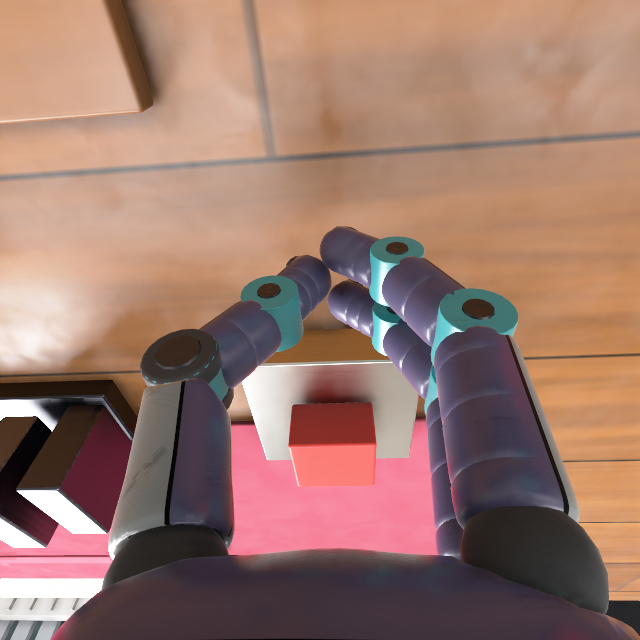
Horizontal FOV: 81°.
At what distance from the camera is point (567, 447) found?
0.324 meters

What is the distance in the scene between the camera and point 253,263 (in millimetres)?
208

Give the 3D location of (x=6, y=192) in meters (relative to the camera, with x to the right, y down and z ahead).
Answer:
(-0.154, -0.062, 0.184)

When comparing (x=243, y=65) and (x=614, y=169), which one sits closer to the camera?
(x=243, y=65)

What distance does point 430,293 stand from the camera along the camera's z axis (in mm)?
81

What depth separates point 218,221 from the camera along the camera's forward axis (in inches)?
7.54

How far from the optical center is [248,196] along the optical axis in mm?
182

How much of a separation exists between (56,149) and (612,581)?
835 mm

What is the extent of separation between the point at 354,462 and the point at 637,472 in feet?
1.022

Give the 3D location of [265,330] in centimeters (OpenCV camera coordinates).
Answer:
(-1.4, 0.3, 9.3)

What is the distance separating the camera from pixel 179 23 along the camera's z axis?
0.457ft

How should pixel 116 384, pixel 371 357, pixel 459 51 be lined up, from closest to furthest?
pixel 459 51 < pixel 371 357 < pixel 116 384

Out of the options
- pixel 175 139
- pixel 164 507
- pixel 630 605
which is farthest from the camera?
pixel 630 605

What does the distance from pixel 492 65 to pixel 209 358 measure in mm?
155

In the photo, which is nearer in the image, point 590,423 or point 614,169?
point 614,169

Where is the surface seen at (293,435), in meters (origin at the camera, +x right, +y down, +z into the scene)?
(-0.015, 0.066, 0.216)

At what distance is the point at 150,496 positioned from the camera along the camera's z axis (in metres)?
0.058

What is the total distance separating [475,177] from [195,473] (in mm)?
172

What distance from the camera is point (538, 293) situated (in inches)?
8.55

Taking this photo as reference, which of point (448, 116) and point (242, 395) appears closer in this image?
point (448, 116)

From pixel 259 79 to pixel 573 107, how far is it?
12.9 cm

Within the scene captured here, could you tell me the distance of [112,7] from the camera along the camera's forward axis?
0.419 ft

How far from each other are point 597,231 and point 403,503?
31.1 cm
